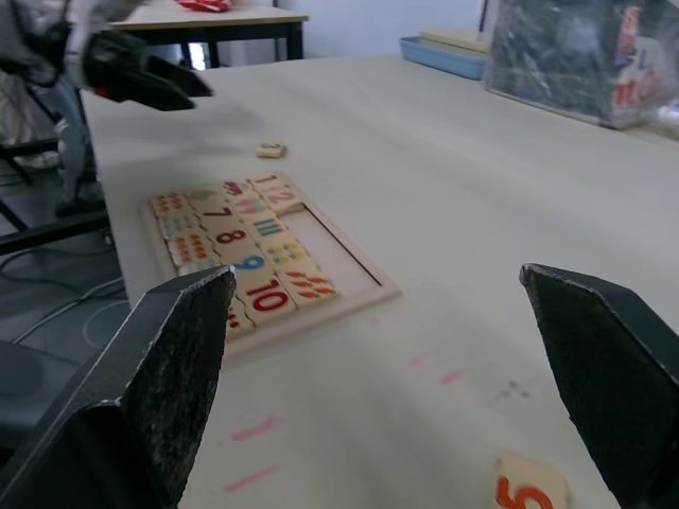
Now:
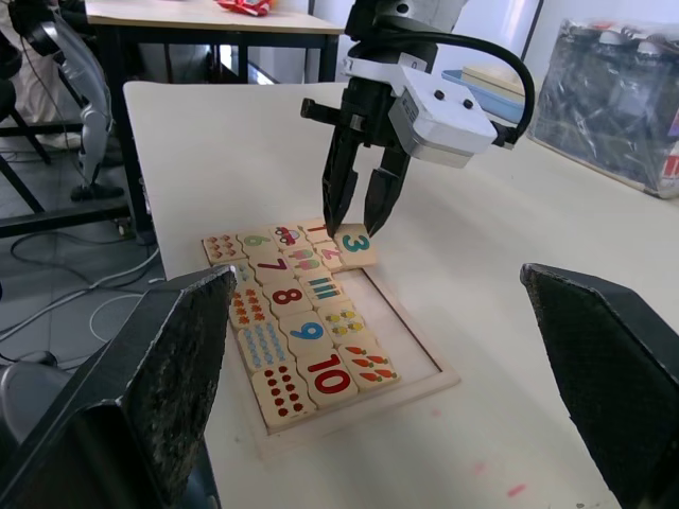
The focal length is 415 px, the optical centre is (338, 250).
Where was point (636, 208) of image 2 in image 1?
[590, 139]
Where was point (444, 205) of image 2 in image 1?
[395, 151]
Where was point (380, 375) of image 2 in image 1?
[318, 293]
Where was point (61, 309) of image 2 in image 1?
[53, 321]
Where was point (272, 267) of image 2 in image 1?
[217, 215]
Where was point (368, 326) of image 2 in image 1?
[310, 254]
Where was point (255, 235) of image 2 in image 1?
[202, 191]
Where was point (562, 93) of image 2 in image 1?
[512, 40]
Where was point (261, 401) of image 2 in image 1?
hidden
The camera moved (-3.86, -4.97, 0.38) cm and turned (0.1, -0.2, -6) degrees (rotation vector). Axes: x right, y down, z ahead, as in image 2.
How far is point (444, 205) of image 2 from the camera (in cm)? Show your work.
Match in image 1: (395, 151)
Lens distortion: small
Corrected for the turn = (395, 151) rotated by (-0.1, 0.2, 6) degrees = (406, 158)
Parallax in y = 158 - 205 = -47 px
Pixels from centre = 158 - 250 = -92 px
Depth = (focal length * move down - pixels from centre * move ahead) / parallax = (415 * (-4.97) - (-92) * 0.38) / (-47) = (-2062.55 - (-34.96)) / (-47) = -2027.59 / (-47) = 43.1 cm
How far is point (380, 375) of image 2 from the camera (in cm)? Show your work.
Match in image 1: (318, 293)
Lens distortion: small
Corrected for the turn = (318, 293) rotated by (-0.1, 0.2, 6) degrees = (315, 291)
Parallax in y = 291 - 375 = -84 px
Pixels from centre = 291 - 250 = 41 px
Depth = (focal length * move down - pixels from centre * move ahead) / parallax = (415 * (-4.97) - 41 * 0.38) / (-84) = (-2062.55 - 15.58) / (-84) = -2078.13 / (-84) = 24.7 cm
